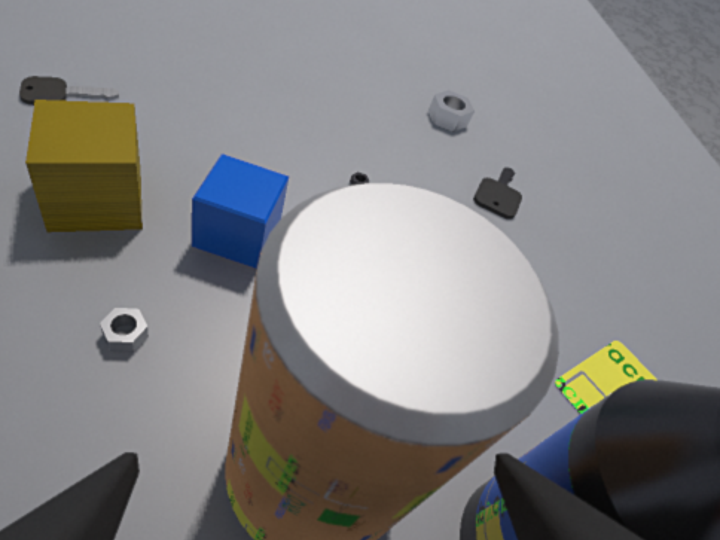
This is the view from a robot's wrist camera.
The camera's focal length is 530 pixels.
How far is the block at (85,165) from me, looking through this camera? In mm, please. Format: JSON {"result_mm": 214}
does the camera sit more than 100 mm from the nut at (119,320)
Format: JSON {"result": true}
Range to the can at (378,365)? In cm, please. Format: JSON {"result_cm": 9.5}
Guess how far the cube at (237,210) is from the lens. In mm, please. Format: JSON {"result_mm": 229}
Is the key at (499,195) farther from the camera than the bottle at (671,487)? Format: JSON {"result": true}
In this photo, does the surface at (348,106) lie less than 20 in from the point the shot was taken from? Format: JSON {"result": true}
